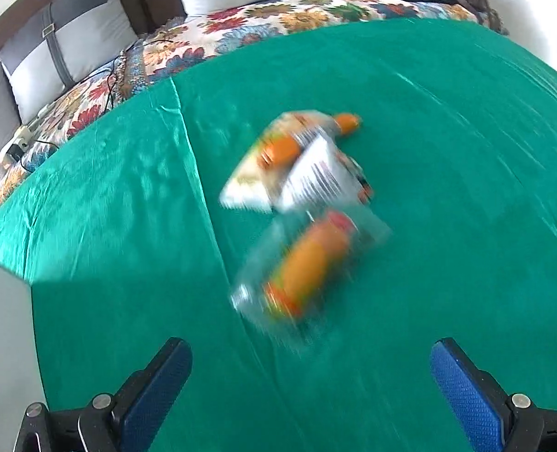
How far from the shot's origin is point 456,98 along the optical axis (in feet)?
0.77

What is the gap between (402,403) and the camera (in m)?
0.11

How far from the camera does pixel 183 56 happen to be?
57.0cm

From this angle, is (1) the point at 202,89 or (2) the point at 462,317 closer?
(2) the point at 462,317

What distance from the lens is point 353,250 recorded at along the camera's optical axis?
0.515 feet

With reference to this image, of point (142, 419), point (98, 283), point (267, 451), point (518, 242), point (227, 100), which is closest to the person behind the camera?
point (142, 419)

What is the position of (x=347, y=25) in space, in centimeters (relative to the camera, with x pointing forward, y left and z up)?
(36.9, -10.0, 33.5)

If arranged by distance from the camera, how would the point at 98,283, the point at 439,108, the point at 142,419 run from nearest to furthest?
the point at 142,419
the point at 98,283
the point at 439,108

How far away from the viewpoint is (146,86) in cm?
56.0

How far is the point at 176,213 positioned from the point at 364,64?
10.27 inches

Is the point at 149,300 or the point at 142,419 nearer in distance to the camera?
the point at 142,419

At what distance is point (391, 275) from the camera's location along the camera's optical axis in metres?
0.15

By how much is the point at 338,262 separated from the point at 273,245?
43mm

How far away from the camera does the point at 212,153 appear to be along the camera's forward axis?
23.2cm

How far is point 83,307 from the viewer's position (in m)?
0.18

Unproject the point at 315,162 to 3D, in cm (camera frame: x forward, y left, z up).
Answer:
(16.1, -2.1, 3.7)

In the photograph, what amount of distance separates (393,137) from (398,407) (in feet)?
0.64

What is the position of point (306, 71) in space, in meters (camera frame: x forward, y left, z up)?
(0.286, -0.026, 0.175)

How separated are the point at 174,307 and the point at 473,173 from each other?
23.6 cm

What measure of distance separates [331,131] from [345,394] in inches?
6.81

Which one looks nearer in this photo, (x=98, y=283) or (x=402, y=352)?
(x=402, y=352)

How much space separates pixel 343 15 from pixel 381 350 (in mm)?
818

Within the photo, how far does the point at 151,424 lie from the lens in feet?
0.22
